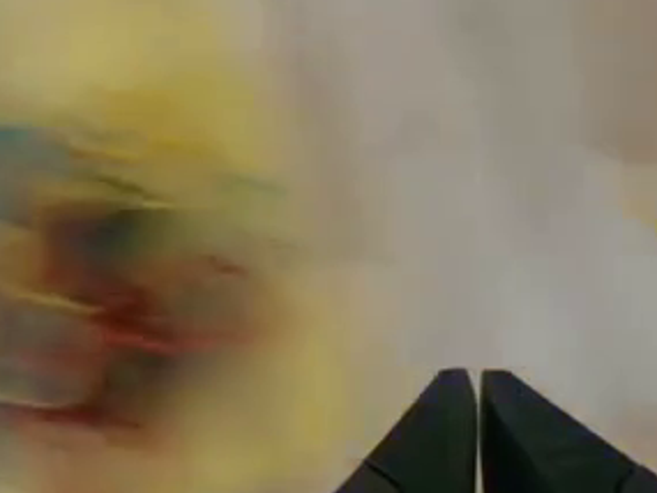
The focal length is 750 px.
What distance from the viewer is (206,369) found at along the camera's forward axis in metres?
0.284

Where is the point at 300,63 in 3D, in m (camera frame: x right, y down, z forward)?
(-0.010, -0.074, 0.310)

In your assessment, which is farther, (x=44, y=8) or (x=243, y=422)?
(x=44, y=8)

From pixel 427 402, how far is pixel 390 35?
0.239 meters

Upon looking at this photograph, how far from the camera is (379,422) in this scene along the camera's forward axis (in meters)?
0.267

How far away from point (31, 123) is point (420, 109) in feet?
0.532

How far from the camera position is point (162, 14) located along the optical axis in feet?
1.075

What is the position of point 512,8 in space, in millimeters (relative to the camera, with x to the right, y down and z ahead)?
(75, -96, 297)

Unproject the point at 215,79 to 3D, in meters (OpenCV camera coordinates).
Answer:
(-0.045, -0.068, 0.315)

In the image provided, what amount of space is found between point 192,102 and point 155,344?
9.9 centimetres

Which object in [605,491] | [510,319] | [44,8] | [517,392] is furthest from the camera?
[44,8]

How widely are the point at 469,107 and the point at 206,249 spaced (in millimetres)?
117

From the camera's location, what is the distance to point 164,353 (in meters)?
0.289

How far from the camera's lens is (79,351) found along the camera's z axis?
0.295 meters

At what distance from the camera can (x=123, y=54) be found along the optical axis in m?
0.326

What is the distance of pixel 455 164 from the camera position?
286 millimetres

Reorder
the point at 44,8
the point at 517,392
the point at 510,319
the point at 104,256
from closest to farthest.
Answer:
the point at 517,392 → the point at 510,319 → the point at 104,256 → the point at 44,8

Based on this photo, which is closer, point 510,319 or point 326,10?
point 510,319

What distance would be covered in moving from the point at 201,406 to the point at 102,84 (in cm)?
14.2

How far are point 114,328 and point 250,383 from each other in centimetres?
5.8

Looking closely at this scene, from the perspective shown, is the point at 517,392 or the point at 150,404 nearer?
the point at 517,392

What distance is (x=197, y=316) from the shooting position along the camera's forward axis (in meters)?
0.290

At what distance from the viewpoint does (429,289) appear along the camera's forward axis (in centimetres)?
27.6
